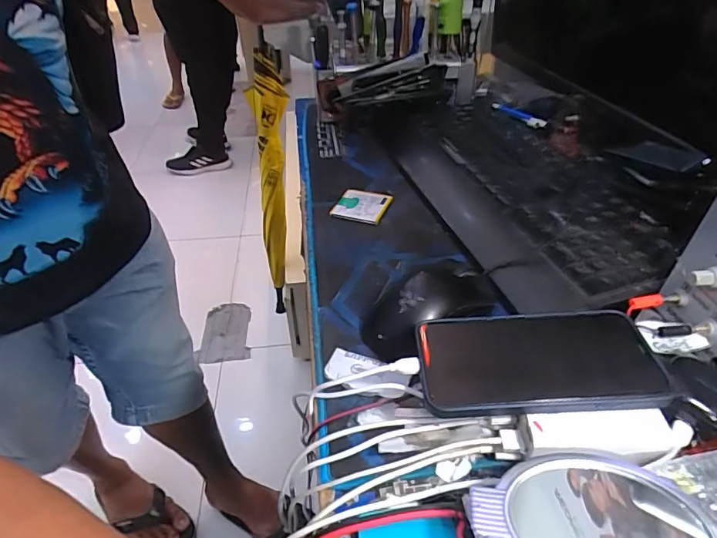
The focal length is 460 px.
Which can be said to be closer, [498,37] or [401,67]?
[401,67]

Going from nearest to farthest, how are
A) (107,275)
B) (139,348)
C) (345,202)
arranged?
(345,202), (107,275), (139,348)

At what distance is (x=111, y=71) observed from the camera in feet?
2.22

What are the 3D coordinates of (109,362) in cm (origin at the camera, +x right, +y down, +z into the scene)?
(-39.2, 14.8, 73.3)

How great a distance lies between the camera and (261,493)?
1027 millimetres

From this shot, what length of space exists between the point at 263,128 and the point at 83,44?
0.53 metres

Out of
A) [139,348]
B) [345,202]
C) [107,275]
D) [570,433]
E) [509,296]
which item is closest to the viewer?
[570,433]

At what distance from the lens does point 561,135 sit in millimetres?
643

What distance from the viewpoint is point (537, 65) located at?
0.88 metres

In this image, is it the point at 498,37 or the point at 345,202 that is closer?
the point at 345,202

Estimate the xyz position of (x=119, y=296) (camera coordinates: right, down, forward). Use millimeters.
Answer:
(-352, 40, 687)

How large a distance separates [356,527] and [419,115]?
0.59 metres

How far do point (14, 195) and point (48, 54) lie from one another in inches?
5.81

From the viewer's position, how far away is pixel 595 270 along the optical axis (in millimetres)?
421

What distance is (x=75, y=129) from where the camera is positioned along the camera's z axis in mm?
533

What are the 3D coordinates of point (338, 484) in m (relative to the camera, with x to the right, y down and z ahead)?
(-0.013, 0.141, 0.304)

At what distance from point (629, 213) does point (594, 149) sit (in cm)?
22.9

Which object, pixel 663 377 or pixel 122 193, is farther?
pixel 122 193

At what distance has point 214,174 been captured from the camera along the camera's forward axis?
250.7cm

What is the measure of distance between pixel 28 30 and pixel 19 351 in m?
0.43

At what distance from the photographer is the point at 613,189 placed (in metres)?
0.52

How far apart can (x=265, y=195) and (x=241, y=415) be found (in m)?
0.69

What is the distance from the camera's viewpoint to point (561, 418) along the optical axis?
29.9 cm
